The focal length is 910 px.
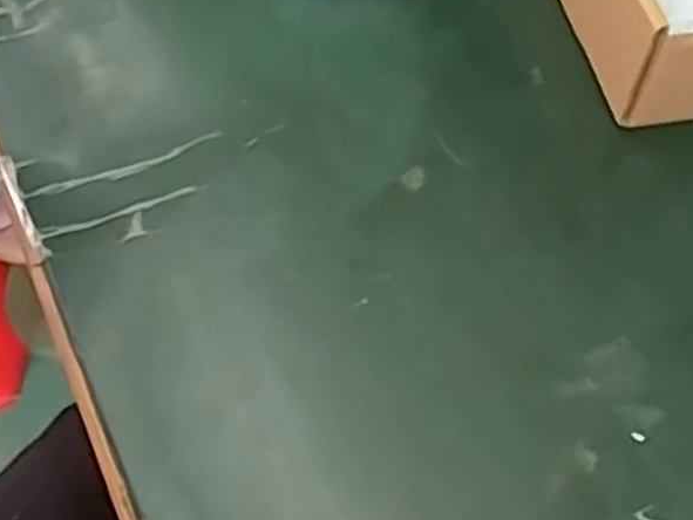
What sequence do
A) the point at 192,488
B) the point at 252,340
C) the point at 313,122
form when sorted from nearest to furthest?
the point at 192,488, the point at 252,340, the point at 313,122

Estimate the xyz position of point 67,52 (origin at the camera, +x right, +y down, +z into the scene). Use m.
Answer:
(-0.110, -0.082, 0.357)

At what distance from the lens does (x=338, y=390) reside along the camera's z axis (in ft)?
0.955

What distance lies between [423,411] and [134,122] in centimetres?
15.0

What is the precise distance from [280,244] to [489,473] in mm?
101

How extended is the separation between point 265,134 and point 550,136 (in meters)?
0.109

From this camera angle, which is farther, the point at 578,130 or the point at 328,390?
the point at 578,130

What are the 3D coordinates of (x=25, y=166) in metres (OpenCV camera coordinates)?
(-0.114, -0.034, 0.326)

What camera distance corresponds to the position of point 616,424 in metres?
0.285

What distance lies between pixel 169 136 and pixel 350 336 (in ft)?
0.336

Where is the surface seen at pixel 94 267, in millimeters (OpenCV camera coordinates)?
(-83, 2, 305)

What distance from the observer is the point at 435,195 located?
0.328 metres

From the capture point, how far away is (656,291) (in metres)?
0.309

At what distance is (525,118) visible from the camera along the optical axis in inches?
13.73

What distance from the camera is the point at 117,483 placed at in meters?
0.271

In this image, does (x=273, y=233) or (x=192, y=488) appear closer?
(x=192, y=488)

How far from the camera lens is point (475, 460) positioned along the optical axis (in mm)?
280

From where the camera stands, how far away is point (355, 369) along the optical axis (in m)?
0.294

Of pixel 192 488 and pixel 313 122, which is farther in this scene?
pixel 313 122

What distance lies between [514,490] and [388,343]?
0.059m

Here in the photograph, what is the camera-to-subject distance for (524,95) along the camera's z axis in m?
0.354

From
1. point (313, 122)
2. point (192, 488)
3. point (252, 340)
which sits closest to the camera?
point (192, 488)
